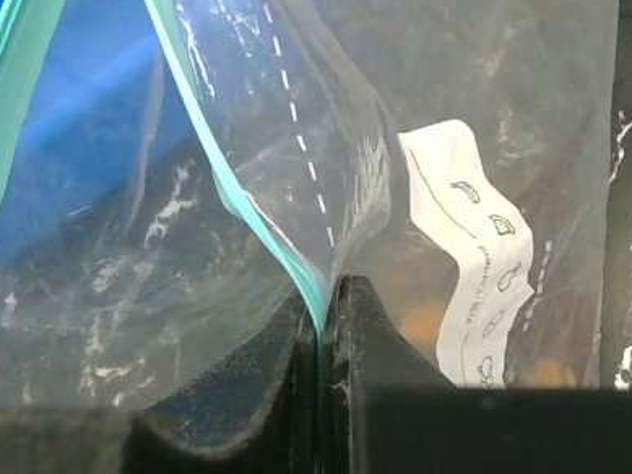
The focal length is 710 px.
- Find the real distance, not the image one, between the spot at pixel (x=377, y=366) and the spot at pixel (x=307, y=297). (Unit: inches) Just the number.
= 1.1
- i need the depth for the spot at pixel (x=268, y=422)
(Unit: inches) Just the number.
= 3.0
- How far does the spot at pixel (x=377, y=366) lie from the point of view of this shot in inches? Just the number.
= 3.8
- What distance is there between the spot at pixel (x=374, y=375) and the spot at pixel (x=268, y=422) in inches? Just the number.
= 0.8
